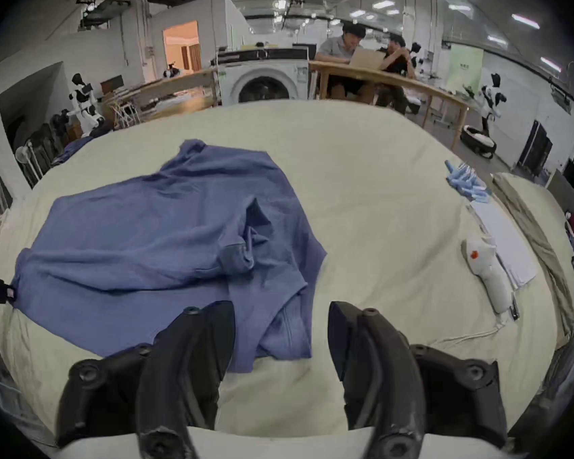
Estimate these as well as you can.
Operator: Compute the depth of the surface at column 390, row 281 in camera coordinates. Use inches.
Robot: 7.6 inches from the camera.
Operator: Compute the depth of the surface at column 301, row 279 in camera coordinates. Use inches.
Robot: 7.3 inches from the camera.
Operator: Compute the depth of the surface at column 289, row 114 in camera coordinates. Use inches.
Robot: 22.3 inches from the camera.
